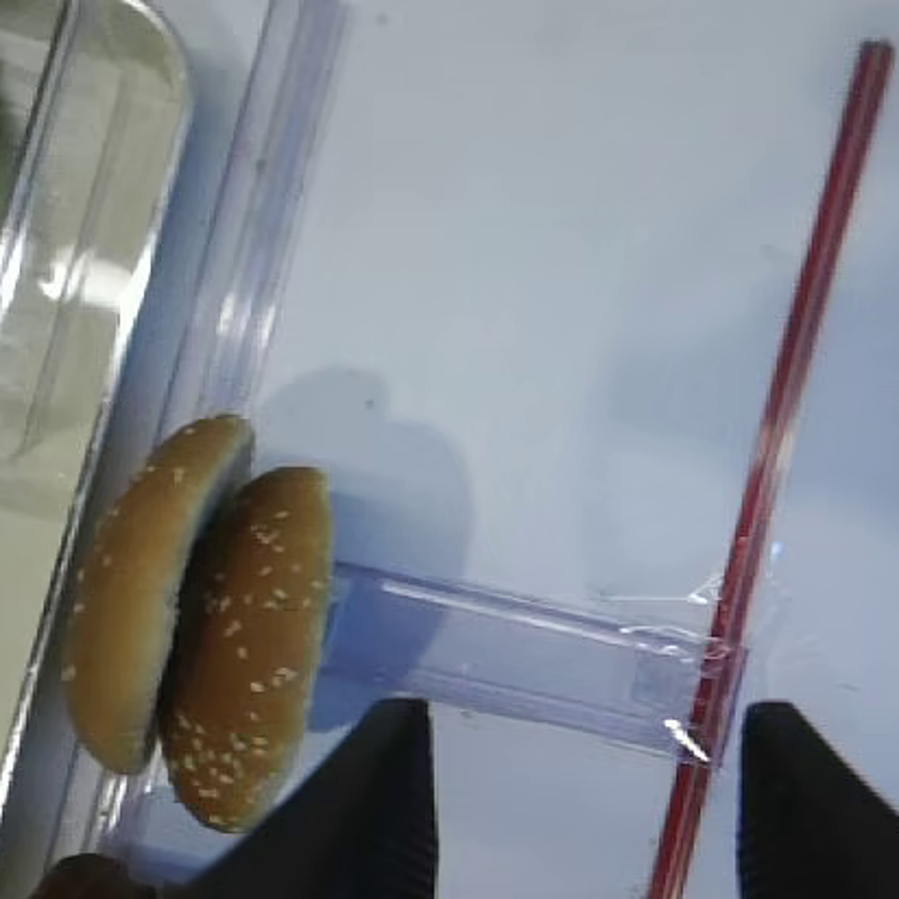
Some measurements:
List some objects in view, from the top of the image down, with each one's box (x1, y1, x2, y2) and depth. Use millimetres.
1. sesame burger bun: [61, 415, 253, 775]; 230 mm
2. sesame burger bun: [159, 467, 334, 831]; 236 mm

